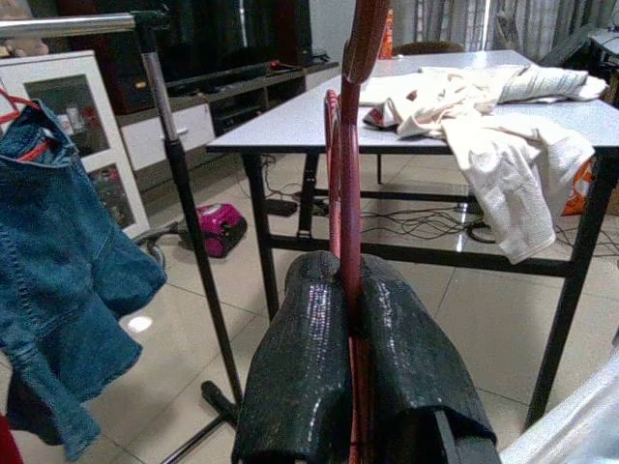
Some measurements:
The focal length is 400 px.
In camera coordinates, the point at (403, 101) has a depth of 66.9 cm.
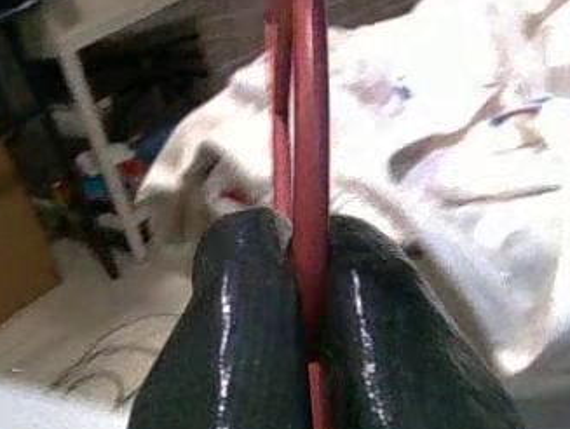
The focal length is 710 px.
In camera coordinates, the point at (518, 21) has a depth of 51.2 cm.
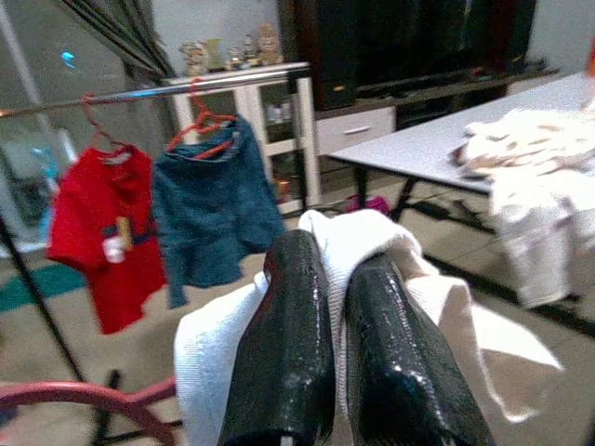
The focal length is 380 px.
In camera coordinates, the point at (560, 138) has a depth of 67.7 cm.
